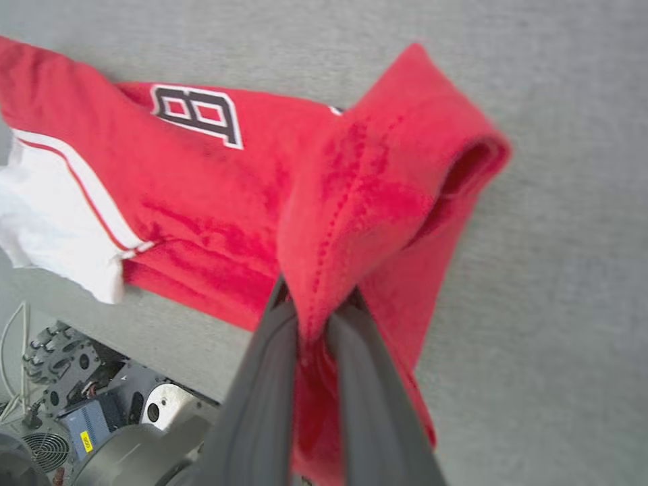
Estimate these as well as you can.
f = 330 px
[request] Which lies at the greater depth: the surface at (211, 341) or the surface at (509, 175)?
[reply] the surface at (211, 341)
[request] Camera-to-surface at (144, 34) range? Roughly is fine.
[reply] 214 mm
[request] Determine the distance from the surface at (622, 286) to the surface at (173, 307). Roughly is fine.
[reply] 242 mm
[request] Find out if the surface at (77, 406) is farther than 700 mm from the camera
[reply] no
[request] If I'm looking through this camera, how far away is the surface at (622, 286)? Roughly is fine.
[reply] 141 mm
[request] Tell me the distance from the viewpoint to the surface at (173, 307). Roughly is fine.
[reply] 220 mm
